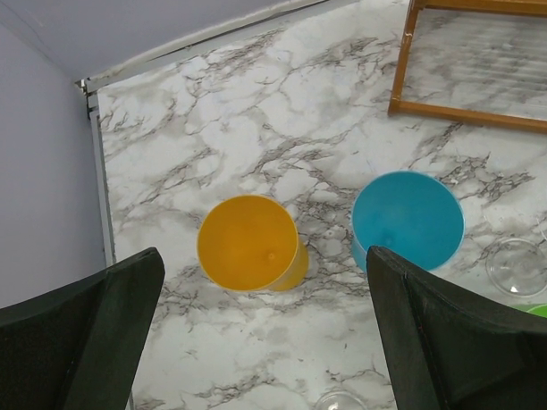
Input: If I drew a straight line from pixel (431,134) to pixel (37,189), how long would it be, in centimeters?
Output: 51.1 cm
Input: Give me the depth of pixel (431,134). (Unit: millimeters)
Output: 450 mm
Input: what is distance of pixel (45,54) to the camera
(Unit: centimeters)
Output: 53.8 cm
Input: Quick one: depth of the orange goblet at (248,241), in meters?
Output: 0.361 m
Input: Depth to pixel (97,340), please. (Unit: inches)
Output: 3.8 in
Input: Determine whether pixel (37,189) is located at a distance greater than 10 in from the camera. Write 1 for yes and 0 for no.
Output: 1
